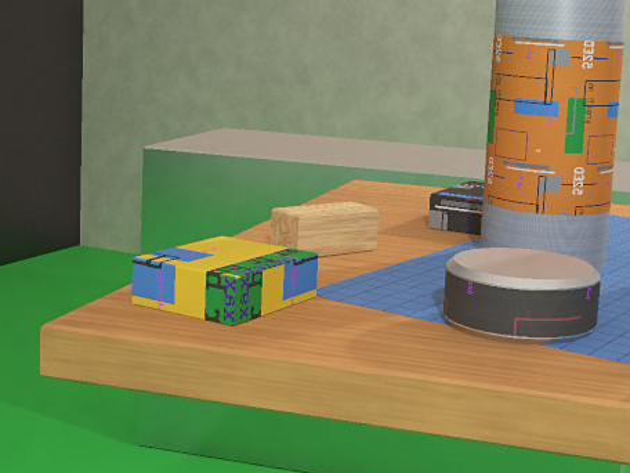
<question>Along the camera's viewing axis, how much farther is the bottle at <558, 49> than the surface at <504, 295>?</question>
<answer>13.9cm</answer>
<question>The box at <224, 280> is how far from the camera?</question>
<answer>62.4cm</answer>
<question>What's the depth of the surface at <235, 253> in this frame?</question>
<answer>67.5cm</answer>
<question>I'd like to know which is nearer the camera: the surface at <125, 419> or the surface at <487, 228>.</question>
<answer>the surface at <487, 228></answer>
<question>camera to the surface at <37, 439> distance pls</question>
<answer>226.9cm</answer>
